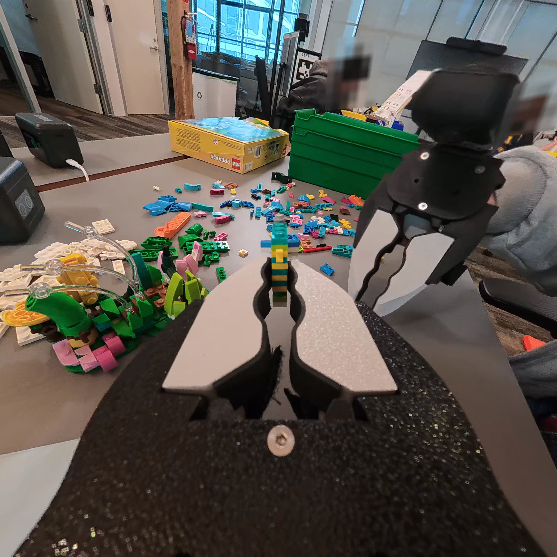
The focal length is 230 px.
Query: Tell which is farther away: the surface at (182, 89) or the surface at (466, 36).
A) the surface at (182, 89) B) the surface at (466, 36)
Result: B
Query: So which is further, the surface at (513, 276) or the surface at (42, 97)?
A) the surface at (42, 97) B) the surface at (513, 276)
Result: A
Query: Find the depth of the surface at (531, 233).
A) 0.5 m B) 0.2 m
Result: B
